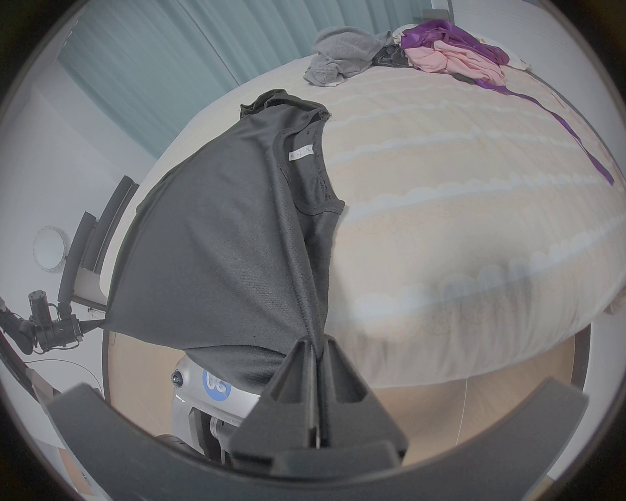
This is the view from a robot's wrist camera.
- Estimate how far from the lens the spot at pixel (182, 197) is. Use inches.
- The camera is 9.3 inches from the spot at pixel (182, 197).
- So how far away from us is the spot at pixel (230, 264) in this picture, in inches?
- Roughly 5.7 inches.
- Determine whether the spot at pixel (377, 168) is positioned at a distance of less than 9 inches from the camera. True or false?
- True.
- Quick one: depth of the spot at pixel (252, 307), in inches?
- Approximately 4.9 inches.
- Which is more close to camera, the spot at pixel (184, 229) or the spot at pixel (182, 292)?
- The spot at pixel (182, 292) is nearer.
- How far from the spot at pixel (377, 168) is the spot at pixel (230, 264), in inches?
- About 6.4 inches apart.
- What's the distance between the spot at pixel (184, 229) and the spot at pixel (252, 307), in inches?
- Around 6.6 inches, point to point.
